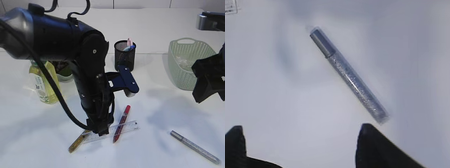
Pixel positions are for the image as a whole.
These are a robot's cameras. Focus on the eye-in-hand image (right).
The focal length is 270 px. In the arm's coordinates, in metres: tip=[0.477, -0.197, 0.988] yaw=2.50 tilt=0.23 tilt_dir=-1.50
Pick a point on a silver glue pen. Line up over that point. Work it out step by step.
Silver glue pen: at (350, 76)
Spot straight below the gripper: (321, 56)
Gap right in the picture: about 0.033 m
Gap up in the picture: about -0.020 m
Picture right, in the arm's axes = (cos(yaw), sin(yaw)) = (cos(2.50), sin(2.50)) = (-0.801, 0.598)
Picture up, in the arm's axes = (-sin(yaw), cos(yaw)) = (-0.598, -0.801)
Move = gap right * picture right + gap up * picture up = 0.033 * (-0.801, 0.598) + (-0.020) * (-0.598, -0.801) = (-0.014, 0.036) m
New position = tip + move = (0.477, -0.197) + (-0.014, 0.036) = (0.463, -0.161) m
Length of the move = sqrt((-0.014)^2 + 0.036^2) = 0.039 m
Already lined up (within 0.02 m)? 0.039 >= 0.02, so no
